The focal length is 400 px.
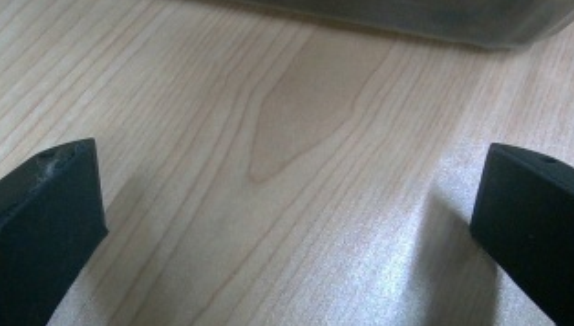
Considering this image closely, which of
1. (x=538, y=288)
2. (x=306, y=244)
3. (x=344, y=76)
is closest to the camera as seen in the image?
(x=538, y=288)

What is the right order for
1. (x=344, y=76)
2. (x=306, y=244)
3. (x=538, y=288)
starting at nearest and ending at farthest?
(x=538, y=288) → (x=306, y=244) → (x=344, y=76)

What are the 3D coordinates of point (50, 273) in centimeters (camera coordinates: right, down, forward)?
(-4.2, 1.9, 6.7)

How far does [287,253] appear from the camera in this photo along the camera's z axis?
9.7 centimetres

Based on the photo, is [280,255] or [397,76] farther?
[397,76]

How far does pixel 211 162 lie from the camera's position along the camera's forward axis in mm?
104

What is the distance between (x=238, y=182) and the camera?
10.2cm

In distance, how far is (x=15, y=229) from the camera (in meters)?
0.057

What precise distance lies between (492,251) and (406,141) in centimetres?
3.4

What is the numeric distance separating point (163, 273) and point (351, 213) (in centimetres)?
4.8

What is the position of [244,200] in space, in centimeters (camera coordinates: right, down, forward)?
(-1.1, 0.9, 10.1)

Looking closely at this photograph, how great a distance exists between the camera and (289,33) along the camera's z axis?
4.84 inches

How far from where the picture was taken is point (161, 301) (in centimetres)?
8.9

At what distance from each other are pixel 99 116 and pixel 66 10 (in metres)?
0.043

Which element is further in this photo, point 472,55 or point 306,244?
point 472,55

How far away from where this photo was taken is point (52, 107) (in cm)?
10.5

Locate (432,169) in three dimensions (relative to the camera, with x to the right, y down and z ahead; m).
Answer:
(0.038, 0.002, 0.109)

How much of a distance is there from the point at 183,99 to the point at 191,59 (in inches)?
0.56

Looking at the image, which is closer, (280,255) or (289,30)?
(280,255)

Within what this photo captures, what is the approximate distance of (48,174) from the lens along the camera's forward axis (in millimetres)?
66

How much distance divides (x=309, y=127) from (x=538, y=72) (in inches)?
2.87

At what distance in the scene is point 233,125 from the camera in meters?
0.109

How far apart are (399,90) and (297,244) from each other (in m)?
0.055
